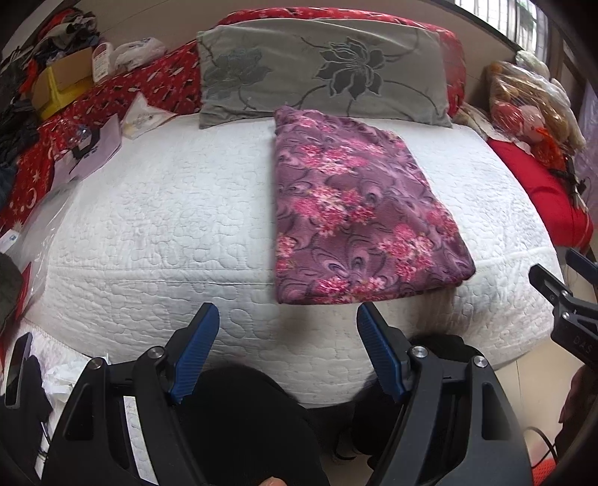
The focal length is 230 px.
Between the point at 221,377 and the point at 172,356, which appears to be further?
the point at 221,377

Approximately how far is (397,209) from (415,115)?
0.435m

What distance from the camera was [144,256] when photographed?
22.6 cm

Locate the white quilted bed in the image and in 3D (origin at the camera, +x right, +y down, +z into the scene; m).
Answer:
(168, 209), at (-0.162, -0.048, 0.267)

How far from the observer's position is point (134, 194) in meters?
0.292

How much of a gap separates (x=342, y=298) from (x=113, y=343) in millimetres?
279

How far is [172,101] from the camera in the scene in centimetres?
51.2

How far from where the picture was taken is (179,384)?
0.202 feet

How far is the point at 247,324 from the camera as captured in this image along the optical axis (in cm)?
20.9

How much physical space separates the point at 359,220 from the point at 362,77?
42.4cm

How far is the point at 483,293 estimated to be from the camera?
0.698ft

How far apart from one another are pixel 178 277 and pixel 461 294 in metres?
0.325

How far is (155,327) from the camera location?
0.206m

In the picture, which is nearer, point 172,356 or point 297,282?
point 172,356

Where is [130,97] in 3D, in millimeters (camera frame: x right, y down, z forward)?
(-514, -474, 479)

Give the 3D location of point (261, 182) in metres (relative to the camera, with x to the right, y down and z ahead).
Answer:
(-0.042, -0.086, 0.300)

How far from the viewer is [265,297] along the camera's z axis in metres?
0.212

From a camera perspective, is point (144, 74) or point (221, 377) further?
point (144, 74)
